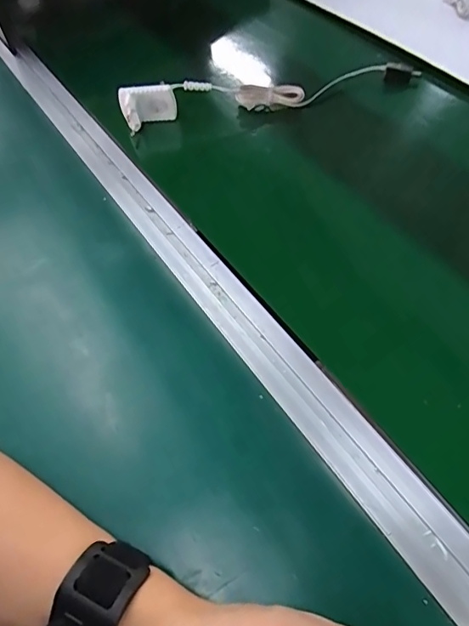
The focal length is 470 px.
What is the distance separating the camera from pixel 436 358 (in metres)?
0.934

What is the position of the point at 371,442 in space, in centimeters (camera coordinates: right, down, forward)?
(9.3, 8.8, 32.2)

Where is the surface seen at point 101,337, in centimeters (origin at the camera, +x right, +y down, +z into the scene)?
(-10.6, 1.9, 37.7)

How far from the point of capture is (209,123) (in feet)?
1.857

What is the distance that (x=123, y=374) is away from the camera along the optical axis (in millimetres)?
353

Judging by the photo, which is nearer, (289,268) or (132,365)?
(132,365)

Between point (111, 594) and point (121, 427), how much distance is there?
4.91 inches

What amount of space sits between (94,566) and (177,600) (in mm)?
45

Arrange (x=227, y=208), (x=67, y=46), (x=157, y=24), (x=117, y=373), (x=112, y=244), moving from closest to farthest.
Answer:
(x=117, y=373), (x=112, y=244), (x=227, y=208), (x=67, y=46), (x=157, y=24)

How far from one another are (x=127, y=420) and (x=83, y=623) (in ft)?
0.436

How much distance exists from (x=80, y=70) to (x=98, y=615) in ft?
3.376

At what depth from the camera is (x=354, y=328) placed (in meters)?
0.925

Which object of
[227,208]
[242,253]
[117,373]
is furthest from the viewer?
[242,253]

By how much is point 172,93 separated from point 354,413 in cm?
40.2

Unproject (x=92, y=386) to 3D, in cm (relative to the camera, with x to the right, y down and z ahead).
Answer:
(-10.5, 5.4, 35.1)

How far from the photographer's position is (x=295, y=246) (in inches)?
31.58

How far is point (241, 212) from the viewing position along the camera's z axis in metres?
0.700

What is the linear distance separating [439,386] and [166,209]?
28.46 inches

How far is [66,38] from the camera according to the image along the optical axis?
860 mm

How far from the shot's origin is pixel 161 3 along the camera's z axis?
3.425ft

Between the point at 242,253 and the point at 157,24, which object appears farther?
the point at 157,24

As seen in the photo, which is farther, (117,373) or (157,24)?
(157,24)

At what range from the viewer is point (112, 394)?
1.134 ft
